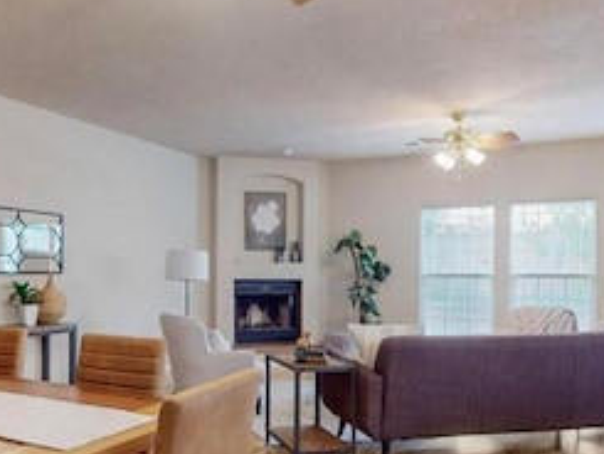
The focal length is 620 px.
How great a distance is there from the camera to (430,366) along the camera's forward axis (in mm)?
3675

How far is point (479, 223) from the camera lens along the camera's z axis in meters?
7.55

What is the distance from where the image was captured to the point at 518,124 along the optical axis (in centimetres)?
611

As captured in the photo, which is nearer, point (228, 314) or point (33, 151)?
point (33, 151)

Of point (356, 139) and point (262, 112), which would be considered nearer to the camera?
point (262, 112)

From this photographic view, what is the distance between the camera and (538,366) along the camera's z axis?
390 centimetres

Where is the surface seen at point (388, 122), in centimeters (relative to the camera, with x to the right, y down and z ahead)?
(73, -92, 584)

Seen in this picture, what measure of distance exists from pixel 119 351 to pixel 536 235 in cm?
587

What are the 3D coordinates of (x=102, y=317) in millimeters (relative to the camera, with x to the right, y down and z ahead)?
(-1977, 892, 5808)

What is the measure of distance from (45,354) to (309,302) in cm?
368

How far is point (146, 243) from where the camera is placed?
6.50m

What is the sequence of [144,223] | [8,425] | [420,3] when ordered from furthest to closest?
[144,223], [420,3], [8,425]

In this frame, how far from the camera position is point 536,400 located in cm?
394

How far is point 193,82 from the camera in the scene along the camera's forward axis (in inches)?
177

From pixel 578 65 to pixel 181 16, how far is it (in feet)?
8.72

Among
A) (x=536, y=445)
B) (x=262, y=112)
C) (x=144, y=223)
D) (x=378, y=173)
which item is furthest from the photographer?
(x=378, y=173)

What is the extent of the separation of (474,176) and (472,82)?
2.92 meters

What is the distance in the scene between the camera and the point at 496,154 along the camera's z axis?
24.0 ft

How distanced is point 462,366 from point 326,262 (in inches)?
170

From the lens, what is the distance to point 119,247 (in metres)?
6.09

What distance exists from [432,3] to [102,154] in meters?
3.65

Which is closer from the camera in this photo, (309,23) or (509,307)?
(309,23)

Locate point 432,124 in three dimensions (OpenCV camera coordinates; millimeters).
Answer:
(1140, -907, 5962)
